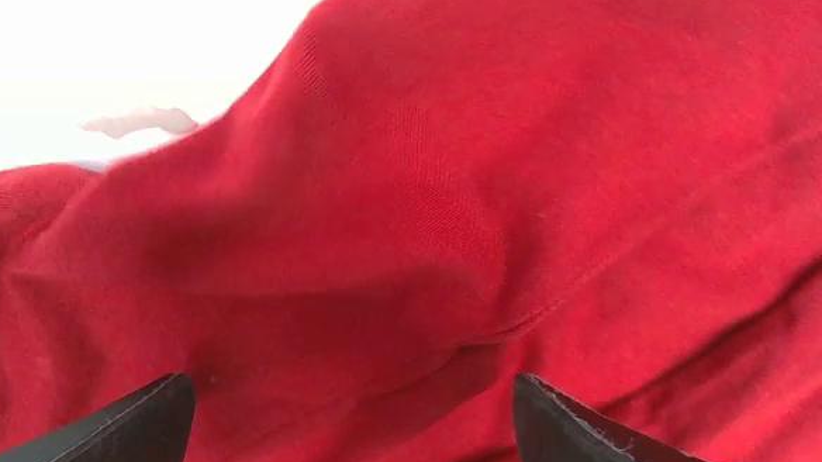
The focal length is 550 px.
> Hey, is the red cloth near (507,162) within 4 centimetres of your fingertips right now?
No.
